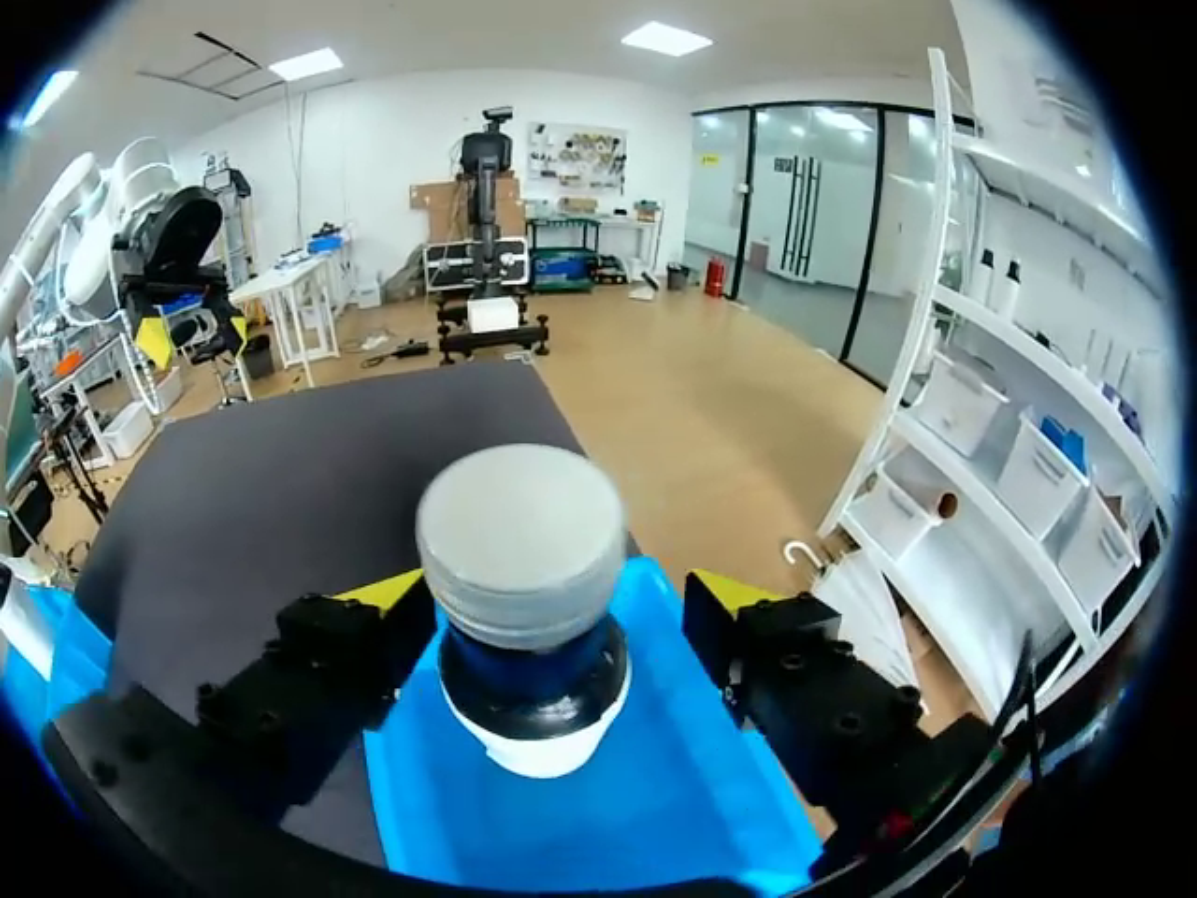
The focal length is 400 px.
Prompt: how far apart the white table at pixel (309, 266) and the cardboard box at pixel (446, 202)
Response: 188.3 centimetres

